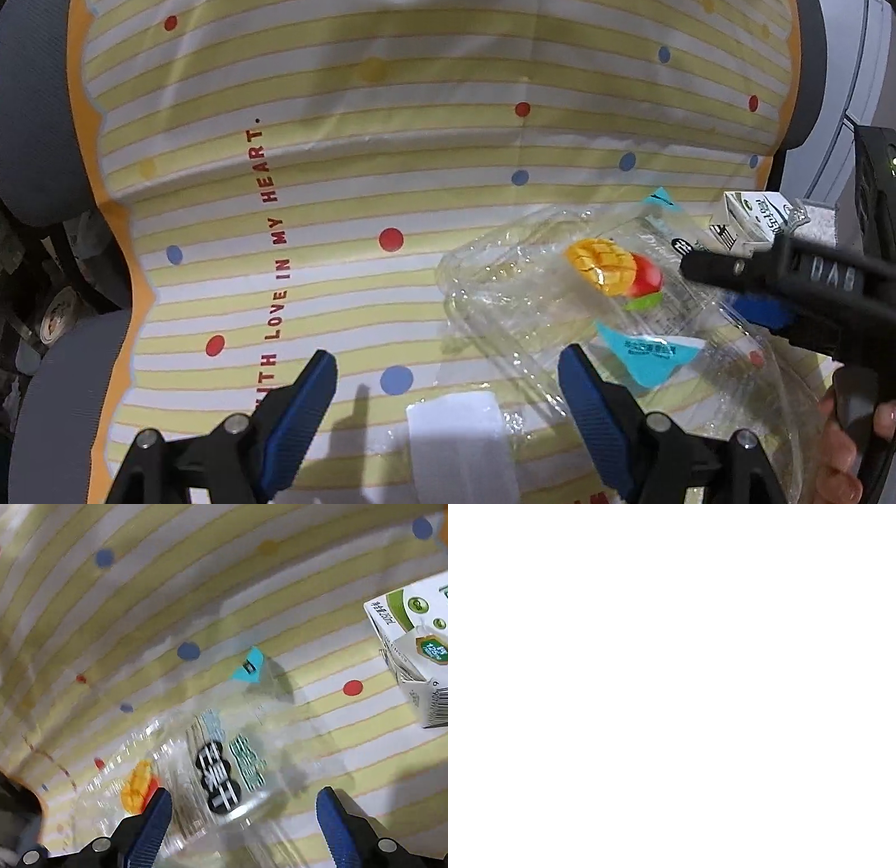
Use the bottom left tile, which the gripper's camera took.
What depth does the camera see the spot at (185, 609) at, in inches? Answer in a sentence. Along the camera's viewing axis, the spot at (185, 609) is 4.7 inches out.
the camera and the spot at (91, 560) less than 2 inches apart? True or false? False
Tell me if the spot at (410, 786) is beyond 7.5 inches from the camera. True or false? False
